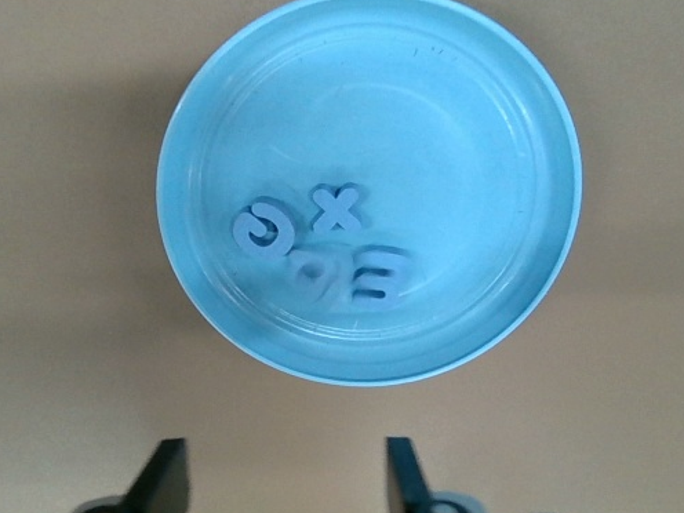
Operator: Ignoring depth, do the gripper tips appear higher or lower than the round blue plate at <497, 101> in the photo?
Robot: lower
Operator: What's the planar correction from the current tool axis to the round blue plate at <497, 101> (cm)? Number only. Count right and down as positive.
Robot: (9, -12)
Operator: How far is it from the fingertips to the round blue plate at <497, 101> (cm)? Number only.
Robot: 18
